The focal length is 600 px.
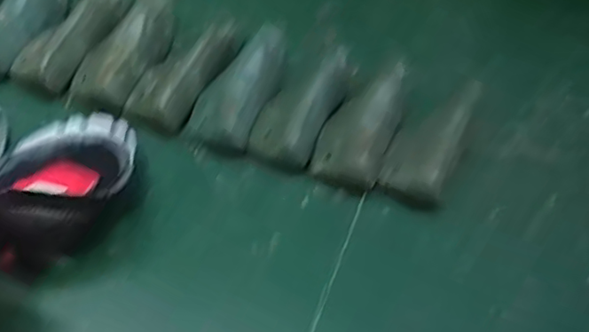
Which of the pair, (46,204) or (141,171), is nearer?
(46,204)

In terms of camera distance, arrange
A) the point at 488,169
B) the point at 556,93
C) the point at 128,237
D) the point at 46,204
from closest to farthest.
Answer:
the point at 46,204 → the point at 128,237 → the point at 488,169 → the point at 556,93

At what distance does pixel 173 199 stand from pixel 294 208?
0.130 metres

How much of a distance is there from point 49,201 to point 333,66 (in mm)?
333

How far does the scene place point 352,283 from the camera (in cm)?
58.1

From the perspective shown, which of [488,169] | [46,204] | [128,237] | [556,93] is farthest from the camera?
[556,93]

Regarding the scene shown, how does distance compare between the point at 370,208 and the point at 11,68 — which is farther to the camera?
the point at 11,68

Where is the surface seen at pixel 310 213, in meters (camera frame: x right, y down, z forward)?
(0.016, 0.050, 0.635)

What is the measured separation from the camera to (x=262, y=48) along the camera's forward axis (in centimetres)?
69.4

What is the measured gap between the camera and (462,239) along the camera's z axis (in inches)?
24.47

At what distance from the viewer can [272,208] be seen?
0.642m

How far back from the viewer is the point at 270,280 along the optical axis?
58.3 centimetres

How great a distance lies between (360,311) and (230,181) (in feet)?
0.671

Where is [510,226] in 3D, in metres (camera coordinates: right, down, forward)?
(0.225, 0.063, 0.623)

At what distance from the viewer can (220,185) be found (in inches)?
25.93

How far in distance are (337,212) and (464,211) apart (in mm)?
136

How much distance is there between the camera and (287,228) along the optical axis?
2.049 ft

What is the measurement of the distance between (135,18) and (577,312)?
584 mm

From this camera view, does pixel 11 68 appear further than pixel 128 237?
Yes

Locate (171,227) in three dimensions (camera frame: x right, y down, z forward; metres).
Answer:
(-0.127, 0.064, 0.618)

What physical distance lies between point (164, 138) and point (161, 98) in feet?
0.148

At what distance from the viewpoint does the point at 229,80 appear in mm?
694

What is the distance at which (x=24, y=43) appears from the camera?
747 mm
